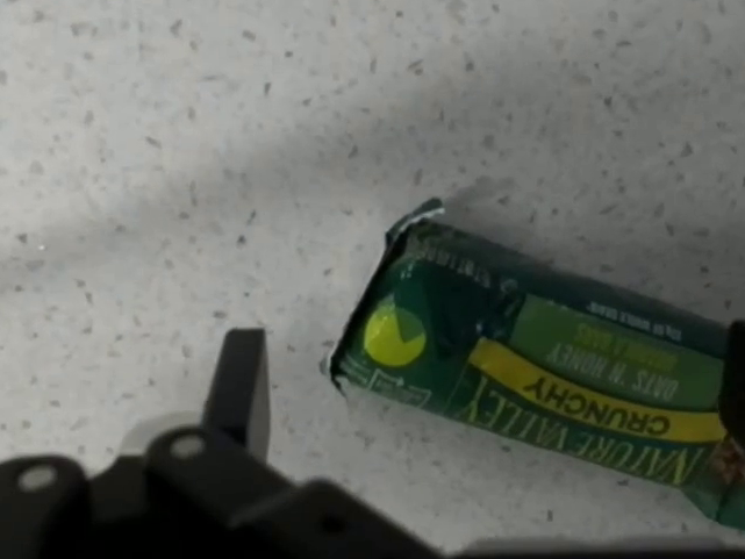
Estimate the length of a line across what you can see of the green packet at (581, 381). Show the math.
Actual size ≈ 4.0 cm
Opposite edges: (557, 452), (615, 288)
Size in the image = √((615 − 557)² + (452 − 288)²) = 174 px
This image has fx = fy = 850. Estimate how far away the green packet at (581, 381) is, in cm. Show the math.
Depth = focal length × actual size / size in the image = 850 × 4.0 / 174 = 19.5 cm
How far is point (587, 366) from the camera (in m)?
0.191
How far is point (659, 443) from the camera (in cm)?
19.8
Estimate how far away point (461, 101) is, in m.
0.194
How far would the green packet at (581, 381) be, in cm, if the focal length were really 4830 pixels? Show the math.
Depth = focal length × actual size / size in the image = 4830 × 4.0 / 174 = 111.0 cm
